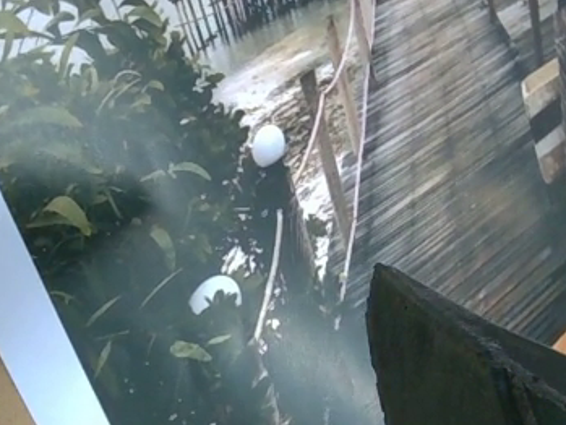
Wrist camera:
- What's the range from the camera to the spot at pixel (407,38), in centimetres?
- 22.1 centimetres
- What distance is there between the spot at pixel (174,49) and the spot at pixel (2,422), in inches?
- 3.9 inches
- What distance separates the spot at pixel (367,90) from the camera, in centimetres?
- 21.4 centimetres
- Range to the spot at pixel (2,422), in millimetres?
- 158 millimetres
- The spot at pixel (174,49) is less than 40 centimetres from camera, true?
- Yes
